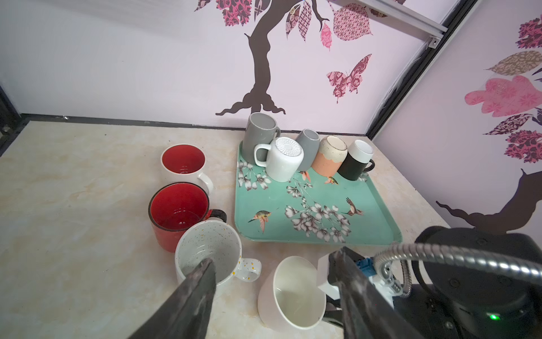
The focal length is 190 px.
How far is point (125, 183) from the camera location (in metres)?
0.40

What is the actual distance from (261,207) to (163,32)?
44.7 centimetres

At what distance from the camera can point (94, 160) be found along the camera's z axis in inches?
16.20

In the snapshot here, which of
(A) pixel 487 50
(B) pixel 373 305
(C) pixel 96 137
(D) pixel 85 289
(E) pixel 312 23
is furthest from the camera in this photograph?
(A) pixel 487 50

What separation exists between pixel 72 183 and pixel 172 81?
0.31m

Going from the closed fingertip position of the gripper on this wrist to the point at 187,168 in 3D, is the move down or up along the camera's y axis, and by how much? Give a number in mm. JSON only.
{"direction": "up", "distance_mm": 38}

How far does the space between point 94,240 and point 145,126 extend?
12.53 inches

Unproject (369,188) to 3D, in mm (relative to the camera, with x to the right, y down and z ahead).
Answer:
(313, 80, 621)

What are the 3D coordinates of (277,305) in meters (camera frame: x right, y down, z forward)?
(0.004, 0.166, 0.235)

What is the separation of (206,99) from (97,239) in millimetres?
409

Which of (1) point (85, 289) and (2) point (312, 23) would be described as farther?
(2) point (312, 23)

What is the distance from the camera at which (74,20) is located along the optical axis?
38.0cm

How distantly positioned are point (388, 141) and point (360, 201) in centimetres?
47.6

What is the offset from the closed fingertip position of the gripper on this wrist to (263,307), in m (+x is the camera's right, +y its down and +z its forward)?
(-0.015, 0.145, 0.179)

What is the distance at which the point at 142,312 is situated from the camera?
0.28 meters

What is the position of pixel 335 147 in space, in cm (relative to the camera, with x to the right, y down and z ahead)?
(17.6, -4.0, 54.5)

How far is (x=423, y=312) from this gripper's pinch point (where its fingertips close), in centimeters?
20.1

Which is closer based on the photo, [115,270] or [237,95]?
[115,270]

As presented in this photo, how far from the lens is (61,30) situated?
38.2cm

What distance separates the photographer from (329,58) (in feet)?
2.10

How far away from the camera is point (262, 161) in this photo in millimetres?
532

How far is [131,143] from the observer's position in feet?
1.54

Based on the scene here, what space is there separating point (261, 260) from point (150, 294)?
184 mm

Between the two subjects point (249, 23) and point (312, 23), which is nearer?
point (249, 23)

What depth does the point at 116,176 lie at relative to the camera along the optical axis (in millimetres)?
402

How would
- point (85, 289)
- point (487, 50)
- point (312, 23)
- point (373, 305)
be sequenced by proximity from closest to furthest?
point (373, 305), point (85, 289), point (312, 23), point (487, 50)

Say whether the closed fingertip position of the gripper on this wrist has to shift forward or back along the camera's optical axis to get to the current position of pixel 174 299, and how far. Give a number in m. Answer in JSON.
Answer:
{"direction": "back", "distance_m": 0.028}
